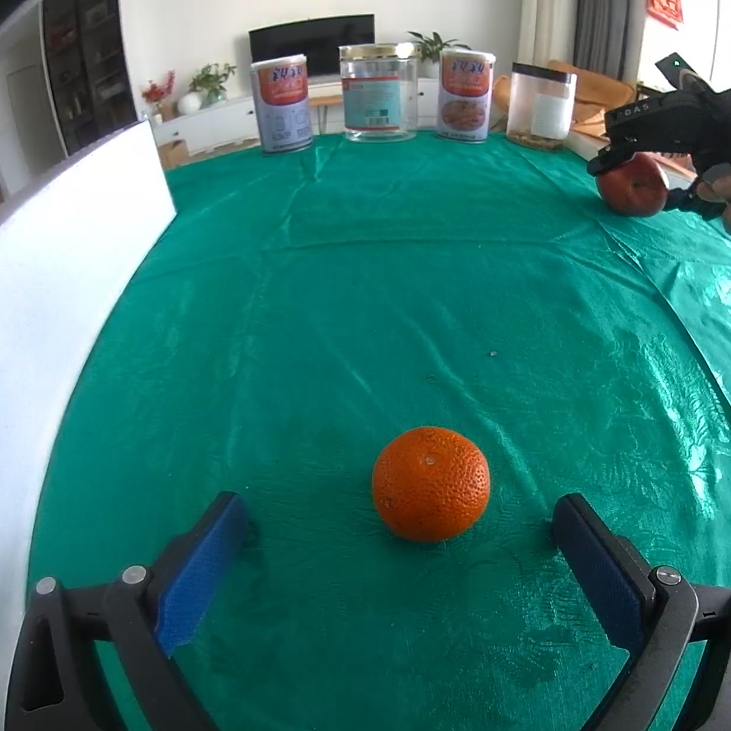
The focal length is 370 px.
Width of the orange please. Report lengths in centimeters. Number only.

3.3

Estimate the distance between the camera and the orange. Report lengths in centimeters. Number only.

9.3

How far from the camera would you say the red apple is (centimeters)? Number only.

22.1

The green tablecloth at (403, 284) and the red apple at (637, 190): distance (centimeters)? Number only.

23.0

